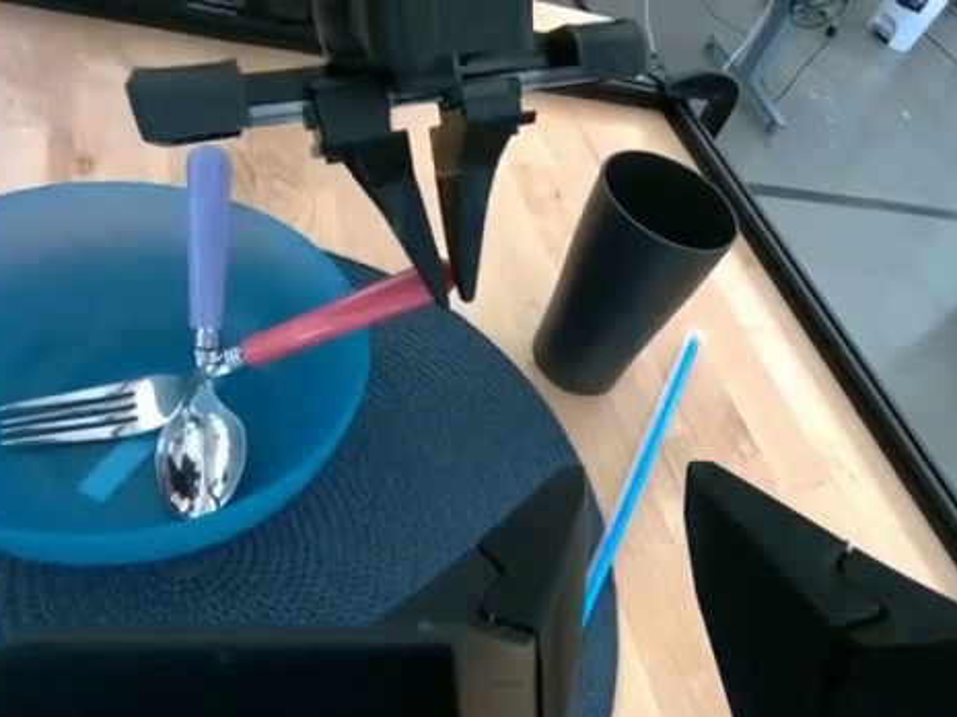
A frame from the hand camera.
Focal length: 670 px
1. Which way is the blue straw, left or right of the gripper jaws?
Right
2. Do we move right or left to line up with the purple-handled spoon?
Left
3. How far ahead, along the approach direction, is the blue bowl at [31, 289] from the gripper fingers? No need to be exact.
About 171 millimetres
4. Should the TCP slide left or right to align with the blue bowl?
Left
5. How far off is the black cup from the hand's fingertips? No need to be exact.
About 226 millimetres
